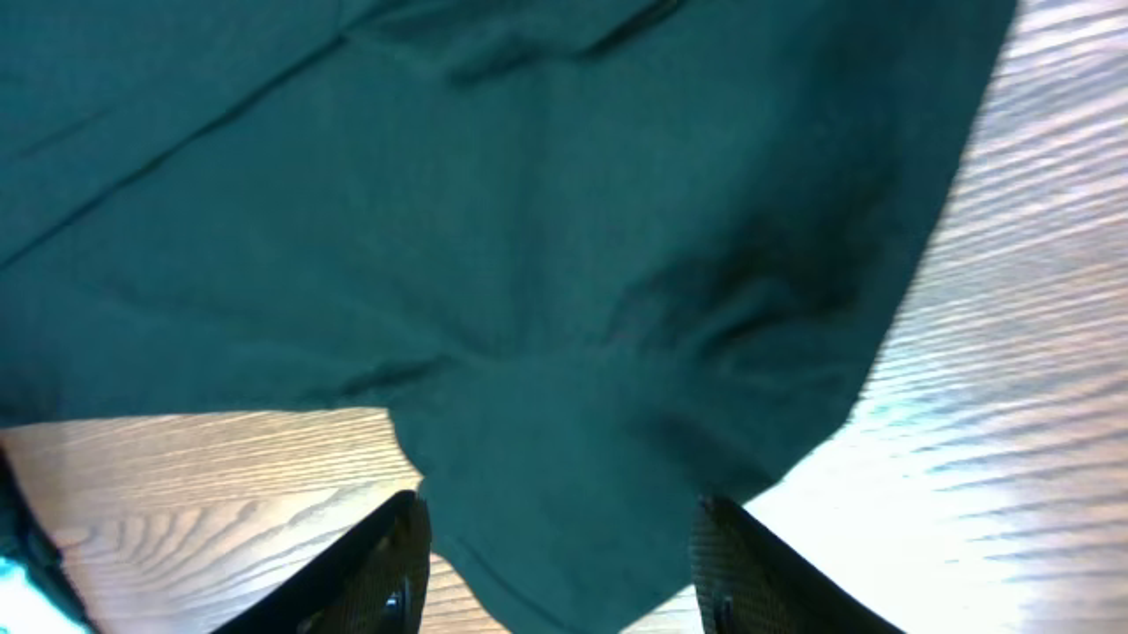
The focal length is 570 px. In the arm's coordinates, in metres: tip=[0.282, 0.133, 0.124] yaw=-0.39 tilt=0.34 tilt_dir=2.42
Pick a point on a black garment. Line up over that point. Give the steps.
Black garment: at (538, 221)
Going straight down, the gripper lands at: (674, 303)
Error right in the picture ≈ -0.055 m
Error up in the picture ≈ 0.028 m
Picture right, in the arm's axes = (cos(yaw), sin(yaw)) = (cos(-0.39), sin(-0.39)) = (0.925, -0.380)
Picture up, in the arm's axes = (-sin(yaw), cos(yaw)) = (0.380, 0.925)
Move = error right × picture right + error up × picture up = -0.055 × (0.925, -0.380) + 0.028 × (0.380, 0.925) = (-0.040, 0.047) m
Target = tip + move = (0.282, 0.133) + (-0.040, 0.047) = (0.242, 0.180) m
Distance to move = √((-0.040)² + 0.047²) = 0.062 m
Lined up to begin with (within 0.02 m)? 0.062 ≥ 0.02, so no
